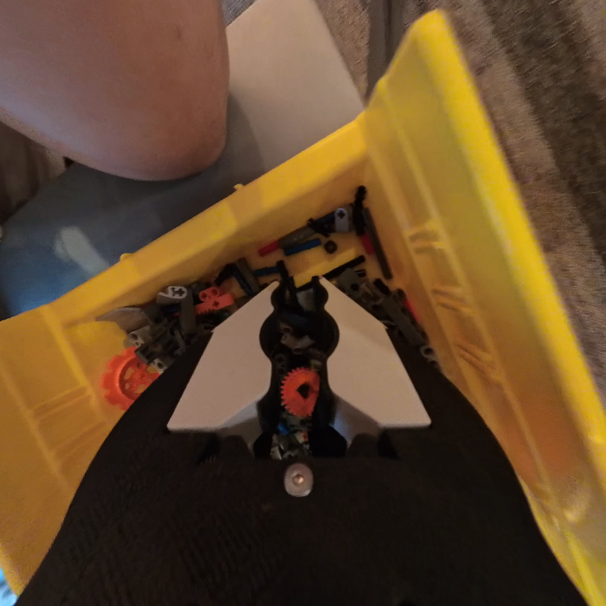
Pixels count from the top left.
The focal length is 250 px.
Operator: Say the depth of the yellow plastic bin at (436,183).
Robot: 7.0 cm
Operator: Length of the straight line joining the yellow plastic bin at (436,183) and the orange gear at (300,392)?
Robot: 12.6 cm
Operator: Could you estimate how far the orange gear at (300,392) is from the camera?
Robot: 15.4 cm
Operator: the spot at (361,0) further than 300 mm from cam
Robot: yes
